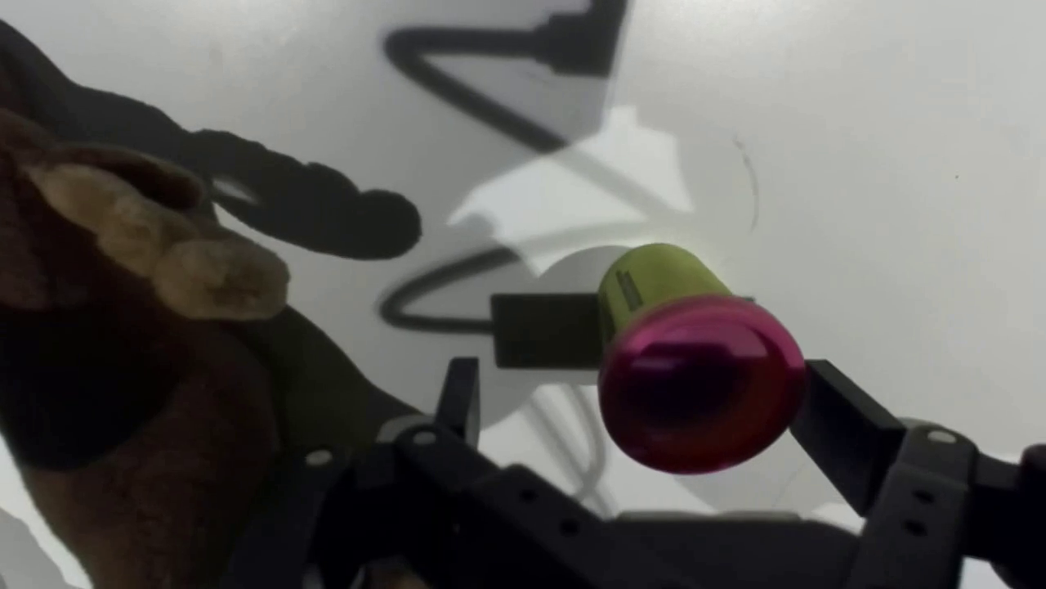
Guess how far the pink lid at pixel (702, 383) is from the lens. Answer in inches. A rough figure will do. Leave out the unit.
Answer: 6
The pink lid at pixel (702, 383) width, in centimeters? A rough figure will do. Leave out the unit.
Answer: 5
